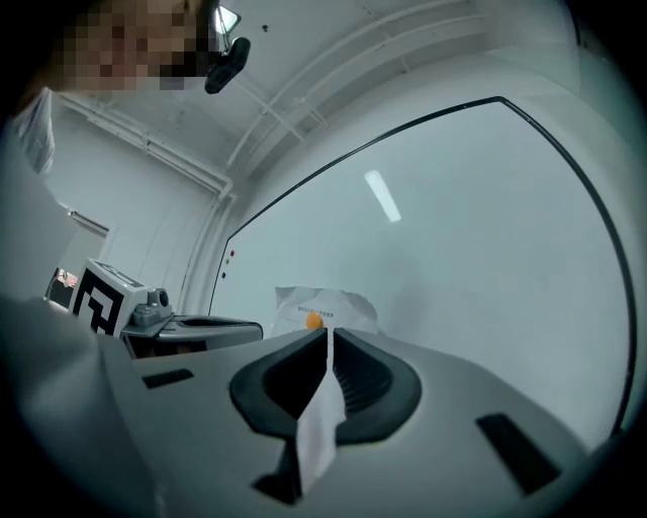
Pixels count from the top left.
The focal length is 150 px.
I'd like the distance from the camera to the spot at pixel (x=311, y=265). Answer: 272 millimetres
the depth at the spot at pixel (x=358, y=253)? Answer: 219 millimetres
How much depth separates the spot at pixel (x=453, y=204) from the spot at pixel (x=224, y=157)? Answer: 1632 millimetres
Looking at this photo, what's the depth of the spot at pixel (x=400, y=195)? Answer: 204 millimetres
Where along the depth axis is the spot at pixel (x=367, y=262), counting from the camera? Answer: 204 millimetres
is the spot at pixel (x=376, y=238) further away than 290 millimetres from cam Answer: No
